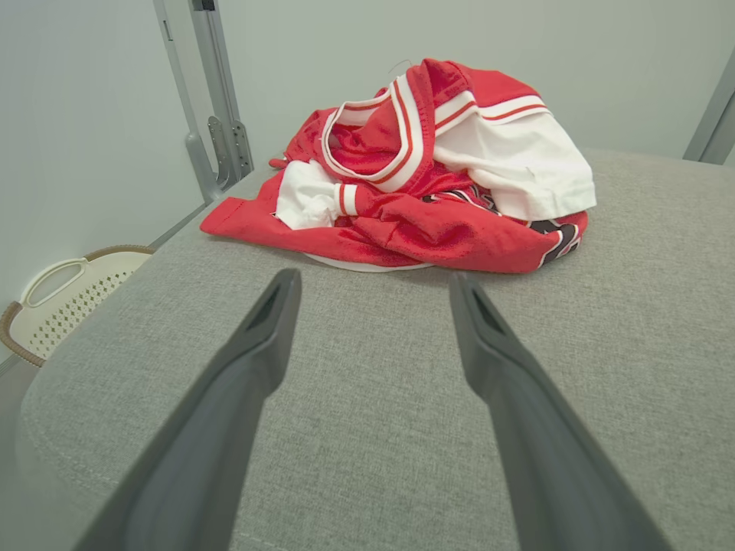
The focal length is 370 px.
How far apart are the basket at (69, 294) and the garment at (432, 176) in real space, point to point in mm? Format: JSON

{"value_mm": 617}

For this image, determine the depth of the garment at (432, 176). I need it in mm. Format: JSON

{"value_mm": 264}

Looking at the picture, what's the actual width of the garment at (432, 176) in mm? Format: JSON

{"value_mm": 144}

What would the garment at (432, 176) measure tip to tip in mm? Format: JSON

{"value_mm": 298}

